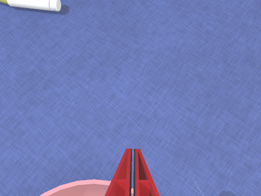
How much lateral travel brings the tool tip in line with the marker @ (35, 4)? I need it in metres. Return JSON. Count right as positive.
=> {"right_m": -0.118}
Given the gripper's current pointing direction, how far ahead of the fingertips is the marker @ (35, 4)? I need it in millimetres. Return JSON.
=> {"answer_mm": 175}
